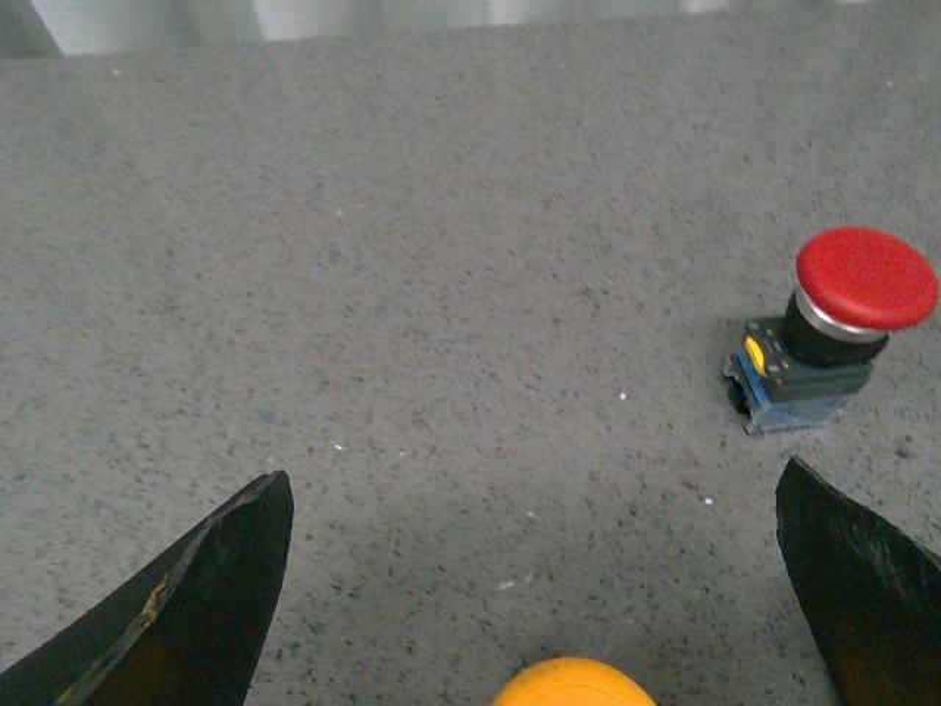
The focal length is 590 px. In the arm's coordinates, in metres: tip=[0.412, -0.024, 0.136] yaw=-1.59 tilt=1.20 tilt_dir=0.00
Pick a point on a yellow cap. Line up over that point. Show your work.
Yellow cap: pixel (574, 686)
Where the gripper would land: (511, 633)
Gap right in the picture ≈ 0.010 m
Gap up in the picture ≈ -0.028 m
Picture right, in the arm's axes = (cos(yaw), sin(yaw)) = (cos(-1.59), sin(-1.59)) = (-0.019, -1.000)
Picture up, in the arm's axes = (-sin(yaw), cos(yaw)) = (1.000, -0.019)
Move = gap right × picture right + gap up × picture up = 0.010 × (-0.019, -1.000) + (-0.028) × (1.000, -0.019) = (-0.028, -0.009) m
Goal = tip + move = (0.412, -0.024) + (-0.028, -0.009) = (0.384, -0.033) m
Length of the move = √((-0.028)² + (-0.009)²) = 0.029 m
Lined up before moving (within 0.02 m)? 0.029 ≥ 0.02, so no
